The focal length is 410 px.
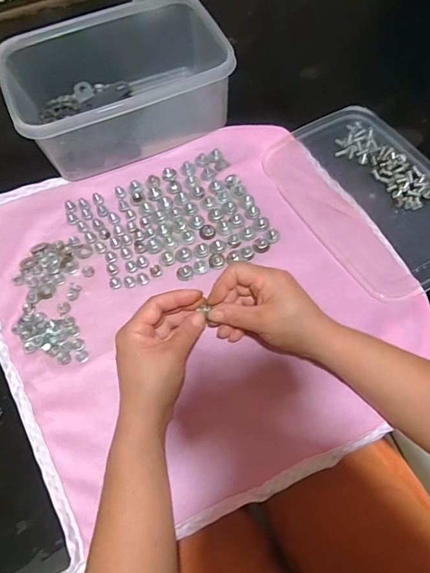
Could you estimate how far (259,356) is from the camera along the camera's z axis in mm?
384

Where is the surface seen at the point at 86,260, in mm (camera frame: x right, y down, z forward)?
(-137, -27, 455)

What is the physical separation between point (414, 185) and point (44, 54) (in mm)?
509

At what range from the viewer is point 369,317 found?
0.399 metres

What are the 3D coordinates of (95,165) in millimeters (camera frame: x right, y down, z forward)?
(-140, -143, 503)

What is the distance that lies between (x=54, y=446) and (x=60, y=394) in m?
0.046

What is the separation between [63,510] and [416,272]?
39.7 cm

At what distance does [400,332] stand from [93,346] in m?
0.300

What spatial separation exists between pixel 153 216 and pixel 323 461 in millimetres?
307

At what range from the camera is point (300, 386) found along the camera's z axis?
0.371 metres

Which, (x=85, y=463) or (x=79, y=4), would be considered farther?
(x=79, y=4)

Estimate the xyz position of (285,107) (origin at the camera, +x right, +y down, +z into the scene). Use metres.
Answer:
(0.137, -0.344, 0.799)

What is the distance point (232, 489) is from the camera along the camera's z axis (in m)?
0.341

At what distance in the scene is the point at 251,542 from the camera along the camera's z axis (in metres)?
0.388

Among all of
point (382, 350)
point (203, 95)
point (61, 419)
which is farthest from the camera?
point (203, 95)

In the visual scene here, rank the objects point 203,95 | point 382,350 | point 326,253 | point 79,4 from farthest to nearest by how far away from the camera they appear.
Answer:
point 79,4
point 203,95
point 326,253
point 382,350

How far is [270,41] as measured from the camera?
0.752m

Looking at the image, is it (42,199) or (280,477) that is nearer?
(280,477)

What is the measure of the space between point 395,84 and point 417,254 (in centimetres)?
52.5

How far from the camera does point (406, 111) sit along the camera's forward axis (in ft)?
2.571

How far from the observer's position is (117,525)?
0.297 meters

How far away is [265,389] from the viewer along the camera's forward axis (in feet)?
1.194

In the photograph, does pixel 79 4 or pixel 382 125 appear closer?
pixel 382 125
